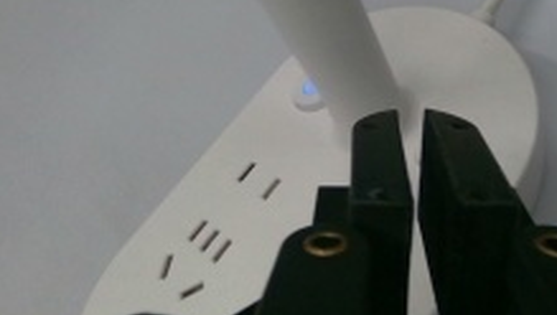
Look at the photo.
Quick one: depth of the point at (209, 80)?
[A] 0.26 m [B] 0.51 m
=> [A] 0.26 m
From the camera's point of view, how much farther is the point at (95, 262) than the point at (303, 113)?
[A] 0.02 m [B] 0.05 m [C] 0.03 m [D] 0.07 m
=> [B] 0.05 m
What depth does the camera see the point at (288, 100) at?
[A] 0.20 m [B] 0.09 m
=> [A] 0.20 m
